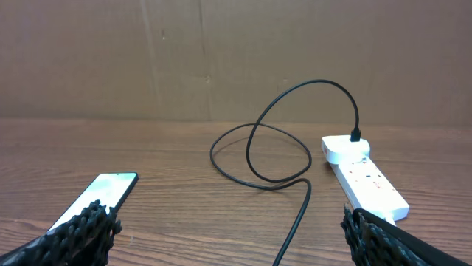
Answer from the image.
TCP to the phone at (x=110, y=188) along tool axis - 24.7 cm.
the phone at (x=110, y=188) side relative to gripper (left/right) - Left.
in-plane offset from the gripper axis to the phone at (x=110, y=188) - 20.5 cm left, 17.7 cm down.
